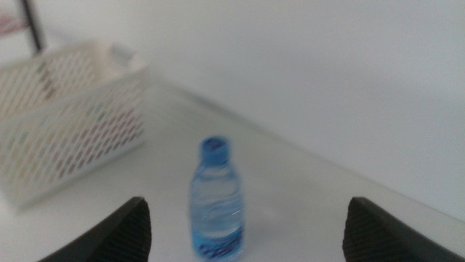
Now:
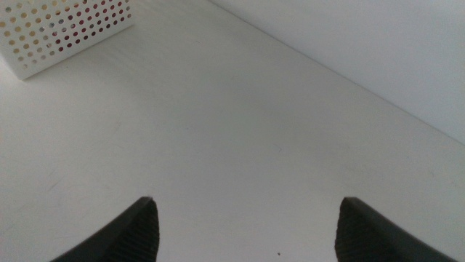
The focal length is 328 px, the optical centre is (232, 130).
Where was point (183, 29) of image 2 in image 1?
[197, 145]
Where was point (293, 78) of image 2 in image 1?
[322, 191]
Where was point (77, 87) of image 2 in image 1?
[75, 217]
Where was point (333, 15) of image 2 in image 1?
[358, 119]
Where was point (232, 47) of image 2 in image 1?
[250, 160]
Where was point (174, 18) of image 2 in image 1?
[189, 135]
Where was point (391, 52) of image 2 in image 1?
[437, 153]
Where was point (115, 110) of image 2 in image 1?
hidden
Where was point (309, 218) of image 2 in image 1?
out of view
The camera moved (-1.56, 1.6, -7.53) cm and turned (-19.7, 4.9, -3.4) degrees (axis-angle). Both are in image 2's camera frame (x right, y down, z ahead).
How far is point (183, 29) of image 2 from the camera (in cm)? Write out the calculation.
Match in image 1: (197, 145)
Lens distortion: small
Without the rotation = (197, 145) rotated by (19.7, -4.9, 3.4) degrees = (168, 25)
Disparity in x = 168 - 183 = -15 px
Pixels from centre = 168 - 232 = -64 px
Depth = (focal length * move right - pixels from centre * move ahead) / disparity = (328 * (-1.56) - (-64) * (-7.53)) / (-15) = (-511.68 - 481.92) / (-15) = -993.6 / (-15) = 66.2 cm
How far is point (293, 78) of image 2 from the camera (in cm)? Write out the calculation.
Match in image 1: (322, 191)
Lens distortion: small
Without the rotation = (322, 191) rotated by (19.7, -4.9, 3.4) degrees = (291, 81)
Disparity in y = 81 - 78 = 3 px, too small to triangulate
Depth ≈ 60.6 cm
